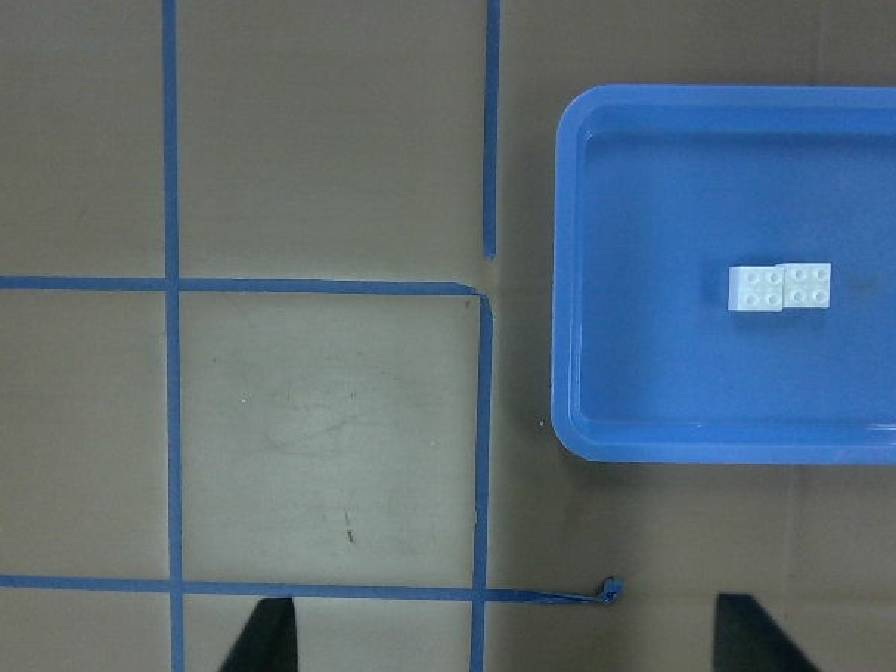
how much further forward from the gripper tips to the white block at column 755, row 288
That'd be 34 cm.
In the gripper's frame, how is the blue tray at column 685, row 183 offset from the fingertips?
Shift 15 cm to the right, 15 cm up and 37 cm forward.
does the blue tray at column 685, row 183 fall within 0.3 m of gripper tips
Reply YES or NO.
NO.
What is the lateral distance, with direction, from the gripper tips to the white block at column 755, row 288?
20 cm to the right or so.
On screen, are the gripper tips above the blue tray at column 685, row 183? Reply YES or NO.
NO.
